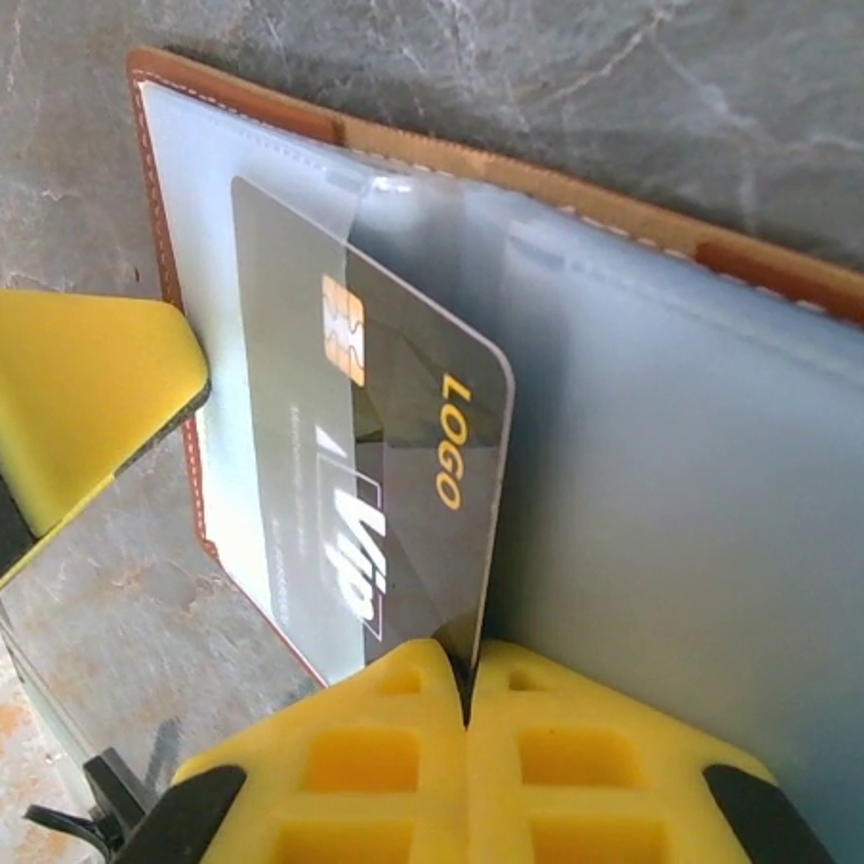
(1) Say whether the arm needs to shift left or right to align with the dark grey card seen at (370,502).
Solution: Left.
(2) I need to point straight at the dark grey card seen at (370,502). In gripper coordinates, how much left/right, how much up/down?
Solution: Left 0.013 m, up 0.020 m.
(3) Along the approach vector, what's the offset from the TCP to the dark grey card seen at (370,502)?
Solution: 0.009 m.
